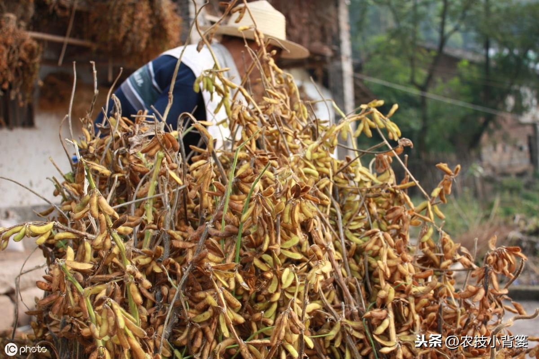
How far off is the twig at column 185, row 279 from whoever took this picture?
The twig at column 185, row 279 sits about 71in away.
